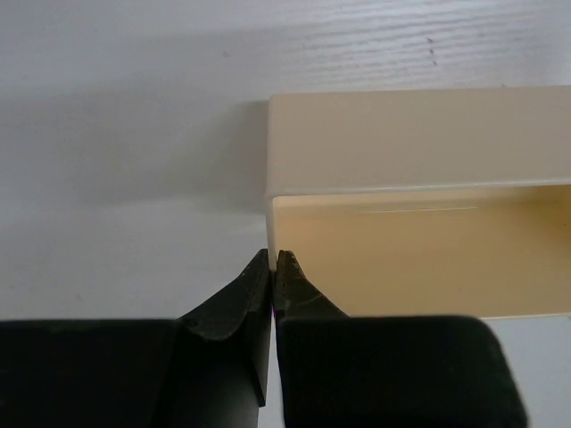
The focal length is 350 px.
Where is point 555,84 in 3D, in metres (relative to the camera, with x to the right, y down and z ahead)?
(0.142, -0.072, 0.183)

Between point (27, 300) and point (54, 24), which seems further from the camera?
point (27, 300)

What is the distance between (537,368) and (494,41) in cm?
23.2

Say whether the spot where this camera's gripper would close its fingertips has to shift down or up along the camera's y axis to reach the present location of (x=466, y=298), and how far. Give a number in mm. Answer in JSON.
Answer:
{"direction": "down", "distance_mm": 18}

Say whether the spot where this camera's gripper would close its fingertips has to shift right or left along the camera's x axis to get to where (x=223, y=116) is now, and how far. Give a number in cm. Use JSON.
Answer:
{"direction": "left", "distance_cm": 2.6}

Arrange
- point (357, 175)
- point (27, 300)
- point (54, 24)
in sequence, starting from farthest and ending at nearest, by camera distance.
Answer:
point (27, 300)
point (54, 24)
point (357, 175)

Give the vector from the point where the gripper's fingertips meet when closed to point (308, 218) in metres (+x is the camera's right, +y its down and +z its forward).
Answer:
(0.016, -0.016, 0.029)

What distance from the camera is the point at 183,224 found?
7.46 inches

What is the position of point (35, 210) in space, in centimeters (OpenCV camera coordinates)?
(-13.1, -0.4, 17.9)

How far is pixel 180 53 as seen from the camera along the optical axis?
0.16 meters

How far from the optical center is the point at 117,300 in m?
0.20

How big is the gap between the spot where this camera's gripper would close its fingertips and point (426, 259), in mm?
73

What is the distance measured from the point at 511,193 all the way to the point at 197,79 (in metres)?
0.17

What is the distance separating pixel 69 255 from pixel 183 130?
3.72 inches

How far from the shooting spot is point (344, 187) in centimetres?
9.9

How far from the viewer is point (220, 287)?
0.673 ft

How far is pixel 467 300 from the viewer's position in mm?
151

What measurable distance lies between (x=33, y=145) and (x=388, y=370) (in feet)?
0.65

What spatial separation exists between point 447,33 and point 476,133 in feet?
0.28

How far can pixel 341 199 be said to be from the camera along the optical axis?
17.1 cm

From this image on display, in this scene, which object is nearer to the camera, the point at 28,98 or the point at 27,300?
the point at 28,98

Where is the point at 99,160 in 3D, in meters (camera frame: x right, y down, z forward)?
(-0.094, -0.030, 0.173)

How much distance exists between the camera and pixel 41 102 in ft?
0.53

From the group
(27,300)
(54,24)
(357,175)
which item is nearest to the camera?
(357,175)

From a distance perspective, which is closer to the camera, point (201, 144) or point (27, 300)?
point (201, 144)

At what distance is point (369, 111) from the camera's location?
12.0 centimetres

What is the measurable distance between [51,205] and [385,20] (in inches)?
7.50
